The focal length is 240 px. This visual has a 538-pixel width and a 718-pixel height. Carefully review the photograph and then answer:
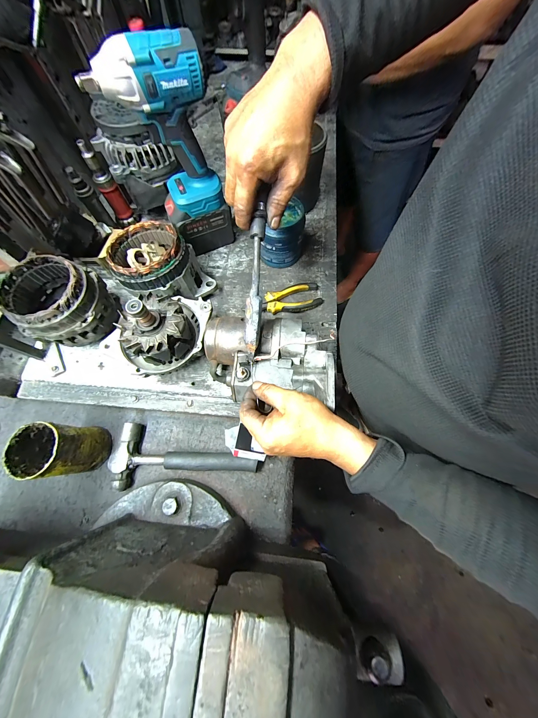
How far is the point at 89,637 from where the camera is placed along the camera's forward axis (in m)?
0.150

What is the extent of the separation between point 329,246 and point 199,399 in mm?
430

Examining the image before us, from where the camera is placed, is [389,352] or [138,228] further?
[138,228]

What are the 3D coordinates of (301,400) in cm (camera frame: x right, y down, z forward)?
(3.9, 4.9, 28.3)

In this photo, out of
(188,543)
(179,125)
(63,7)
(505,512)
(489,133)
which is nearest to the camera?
(489,133)

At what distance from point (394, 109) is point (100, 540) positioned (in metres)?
1.169

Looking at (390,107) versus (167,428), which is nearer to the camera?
(167,428)

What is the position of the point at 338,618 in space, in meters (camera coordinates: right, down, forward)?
(0.065, 0.243, 0.226)

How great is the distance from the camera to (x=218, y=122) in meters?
0.706

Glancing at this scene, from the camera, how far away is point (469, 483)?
239 millimetres

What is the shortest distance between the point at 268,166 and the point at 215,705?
16.07 inches

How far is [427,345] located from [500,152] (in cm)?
14.3

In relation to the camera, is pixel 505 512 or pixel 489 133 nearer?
pixel 489 133

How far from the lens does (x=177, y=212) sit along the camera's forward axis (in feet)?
1.449

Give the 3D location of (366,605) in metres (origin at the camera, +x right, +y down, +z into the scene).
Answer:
(0.367, 0.933, 0.912)

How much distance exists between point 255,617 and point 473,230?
31.0cm

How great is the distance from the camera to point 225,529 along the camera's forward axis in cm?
32.1

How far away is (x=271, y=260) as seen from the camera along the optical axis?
0.498 m

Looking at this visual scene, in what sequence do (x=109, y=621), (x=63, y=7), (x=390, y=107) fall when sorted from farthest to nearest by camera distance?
(x=390, y=107), (x=63, y=7), (x=109, y=621)

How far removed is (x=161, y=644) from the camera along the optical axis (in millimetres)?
138

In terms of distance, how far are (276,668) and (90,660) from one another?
113 mm

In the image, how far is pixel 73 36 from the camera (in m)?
0.459

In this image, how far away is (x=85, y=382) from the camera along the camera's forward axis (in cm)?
44.5
